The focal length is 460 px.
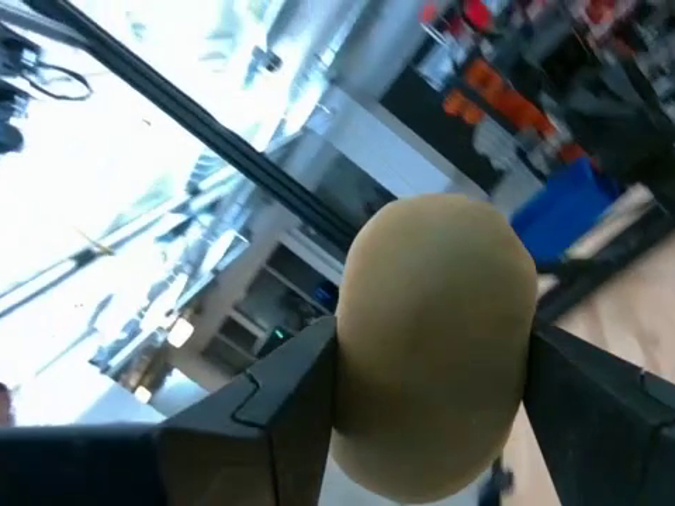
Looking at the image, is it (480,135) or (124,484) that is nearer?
(124,484)

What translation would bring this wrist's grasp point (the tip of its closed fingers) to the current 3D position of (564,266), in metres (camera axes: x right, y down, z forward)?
(0.310, 0.000, 0.523)

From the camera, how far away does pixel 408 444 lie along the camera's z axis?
0.09 meters

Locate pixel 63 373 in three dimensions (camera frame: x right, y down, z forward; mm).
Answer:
(-2529, 1121, 4450)

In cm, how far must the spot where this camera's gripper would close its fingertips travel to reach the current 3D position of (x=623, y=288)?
58.9

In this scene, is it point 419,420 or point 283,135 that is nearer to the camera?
point 419,420

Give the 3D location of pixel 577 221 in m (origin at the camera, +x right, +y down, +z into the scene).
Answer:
(1.145, -0.152, 2.061)

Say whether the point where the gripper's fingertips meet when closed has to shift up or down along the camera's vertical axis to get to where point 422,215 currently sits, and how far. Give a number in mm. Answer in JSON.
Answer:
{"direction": "up", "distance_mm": 27}

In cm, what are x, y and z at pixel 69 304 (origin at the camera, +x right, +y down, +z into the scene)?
(-252.4, 48.8, 453.8)

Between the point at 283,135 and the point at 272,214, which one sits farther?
the point at 272,214

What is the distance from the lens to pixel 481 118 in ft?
8.83

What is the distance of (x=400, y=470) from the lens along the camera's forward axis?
0.09 m

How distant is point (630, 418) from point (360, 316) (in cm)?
4.7

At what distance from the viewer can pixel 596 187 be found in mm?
1978

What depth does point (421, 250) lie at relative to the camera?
0.276 ft

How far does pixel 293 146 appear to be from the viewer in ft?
17.15

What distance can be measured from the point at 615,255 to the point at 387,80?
14.645 ft

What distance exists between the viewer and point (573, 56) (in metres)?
0.44

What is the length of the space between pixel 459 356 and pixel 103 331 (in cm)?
556.3

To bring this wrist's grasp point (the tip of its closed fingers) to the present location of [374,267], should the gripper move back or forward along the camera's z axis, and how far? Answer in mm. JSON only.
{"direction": "back", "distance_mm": 20}

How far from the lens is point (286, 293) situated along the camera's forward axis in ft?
18.36

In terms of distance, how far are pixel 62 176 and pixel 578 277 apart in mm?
4141

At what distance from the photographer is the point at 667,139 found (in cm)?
50.6

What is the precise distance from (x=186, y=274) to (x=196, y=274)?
4.17 inches

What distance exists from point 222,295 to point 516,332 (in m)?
5.62

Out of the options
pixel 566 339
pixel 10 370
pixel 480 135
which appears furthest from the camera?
pixel 10 370

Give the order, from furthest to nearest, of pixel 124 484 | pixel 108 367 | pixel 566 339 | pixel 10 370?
pixel 108 367
pixel 10 370
pixel 566 339
pixel 124 484
